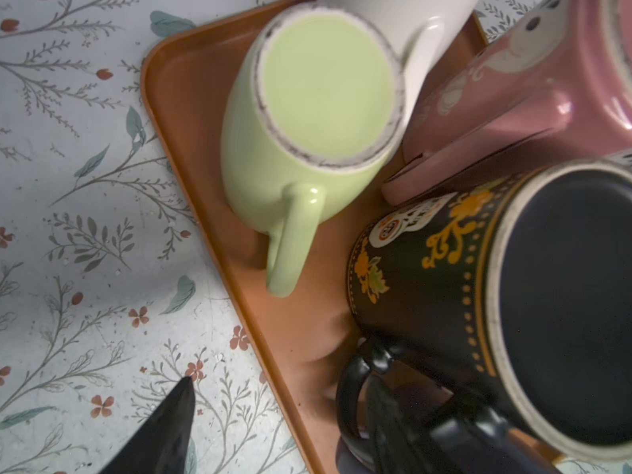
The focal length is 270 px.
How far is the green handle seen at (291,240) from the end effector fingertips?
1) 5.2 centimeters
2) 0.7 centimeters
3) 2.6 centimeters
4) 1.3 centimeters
1
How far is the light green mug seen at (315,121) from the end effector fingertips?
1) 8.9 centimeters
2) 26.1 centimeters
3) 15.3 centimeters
1
